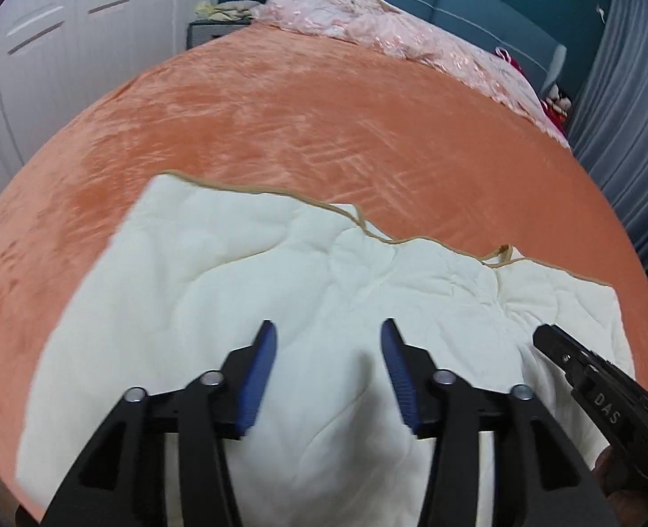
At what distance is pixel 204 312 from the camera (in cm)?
12.1

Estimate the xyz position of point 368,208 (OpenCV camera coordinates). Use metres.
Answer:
(0.047, -0.057, 0.282)

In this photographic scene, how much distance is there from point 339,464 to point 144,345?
106mm

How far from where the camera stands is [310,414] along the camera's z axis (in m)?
0.113

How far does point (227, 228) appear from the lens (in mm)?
152

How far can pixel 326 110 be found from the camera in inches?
15.68

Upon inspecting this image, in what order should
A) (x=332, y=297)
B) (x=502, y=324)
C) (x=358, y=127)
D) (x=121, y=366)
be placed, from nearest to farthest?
(x=121, y=366)
(x=332, y=297)
(x=502, y=324)
(x=358, y=127)

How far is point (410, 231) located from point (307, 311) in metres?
0.175

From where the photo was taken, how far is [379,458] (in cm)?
10.9

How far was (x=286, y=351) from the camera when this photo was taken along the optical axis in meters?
0.127

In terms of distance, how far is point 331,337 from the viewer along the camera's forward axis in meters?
0.138

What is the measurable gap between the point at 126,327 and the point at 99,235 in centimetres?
15.9

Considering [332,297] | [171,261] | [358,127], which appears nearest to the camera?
[171,261]

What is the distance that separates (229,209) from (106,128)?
1.127 ft

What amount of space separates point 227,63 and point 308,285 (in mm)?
614

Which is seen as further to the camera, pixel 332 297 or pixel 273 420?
pixel 332 297

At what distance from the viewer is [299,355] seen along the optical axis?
0.419ft

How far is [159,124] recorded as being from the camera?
0.302 meters

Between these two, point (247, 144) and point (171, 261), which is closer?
point (171, 261)

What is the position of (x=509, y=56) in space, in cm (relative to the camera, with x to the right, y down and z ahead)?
(107.2, -117.8, 95.5)

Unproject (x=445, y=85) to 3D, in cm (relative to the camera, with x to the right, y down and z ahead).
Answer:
(41.6, -60.6, 72.9)

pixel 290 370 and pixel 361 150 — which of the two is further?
pixel 361 150

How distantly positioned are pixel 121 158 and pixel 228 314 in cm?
28.6
